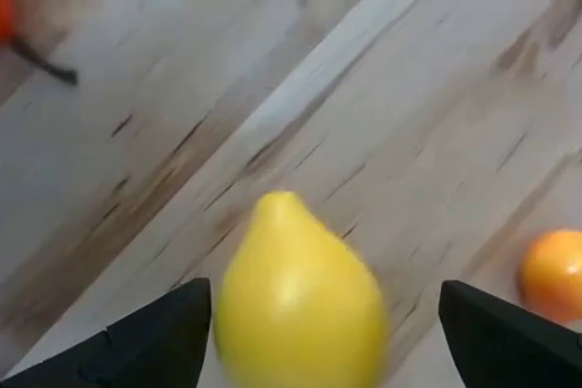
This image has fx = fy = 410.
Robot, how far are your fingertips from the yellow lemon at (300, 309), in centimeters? 2.2cm
